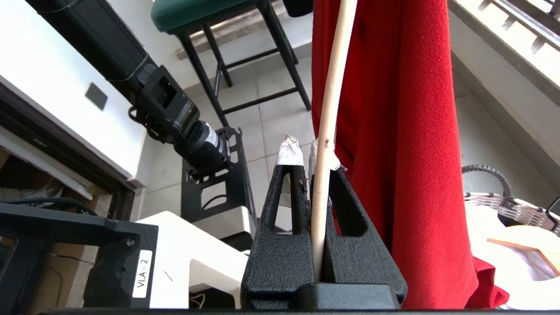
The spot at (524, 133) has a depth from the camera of 0.86 m.
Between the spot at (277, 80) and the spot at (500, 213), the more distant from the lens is the spot at (277, 80).
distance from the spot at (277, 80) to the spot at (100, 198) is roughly 1.02 m
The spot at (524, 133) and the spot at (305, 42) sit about 1.02 m from each other.
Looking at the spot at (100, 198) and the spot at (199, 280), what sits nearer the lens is the spot at (199, 280).
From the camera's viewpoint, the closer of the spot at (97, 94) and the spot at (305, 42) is the spot at (97, 94).
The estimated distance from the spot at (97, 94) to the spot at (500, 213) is 1.45 m.
